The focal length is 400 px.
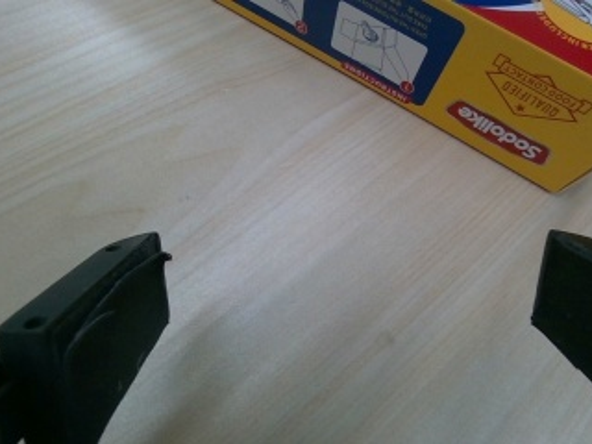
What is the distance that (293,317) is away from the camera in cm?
13.3

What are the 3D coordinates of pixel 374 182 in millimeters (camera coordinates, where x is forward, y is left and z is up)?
(155, -31, 15)

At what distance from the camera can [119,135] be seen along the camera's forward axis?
0.499 ft

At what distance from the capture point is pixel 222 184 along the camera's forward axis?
149 mm

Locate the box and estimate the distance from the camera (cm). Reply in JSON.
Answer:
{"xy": [509, 84], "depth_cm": 13.6}

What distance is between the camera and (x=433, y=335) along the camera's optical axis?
135 mm

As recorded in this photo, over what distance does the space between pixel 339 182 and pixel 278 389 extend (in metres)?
0.076

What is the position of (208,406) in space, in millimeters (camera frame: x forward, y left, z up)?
(121, 26, -55)

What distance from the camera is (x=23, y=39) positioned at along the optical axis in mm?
165

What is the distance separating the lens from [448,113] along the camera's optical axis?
160mm

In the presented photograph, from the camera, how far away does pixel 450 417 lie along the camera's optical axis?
126 mm

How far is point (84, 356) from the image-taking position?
0.207 feet

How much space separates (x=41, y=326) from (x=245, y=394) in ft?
0.256

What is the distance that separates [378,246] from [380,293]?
1.7 cm

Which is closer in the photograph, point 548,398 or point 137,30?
point 548,398

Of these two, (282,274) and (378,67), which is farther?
(378,67)

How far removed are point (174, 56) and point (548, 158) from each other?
0.509 feet

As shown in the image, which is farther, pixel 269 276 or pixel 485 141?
pixel 485 141
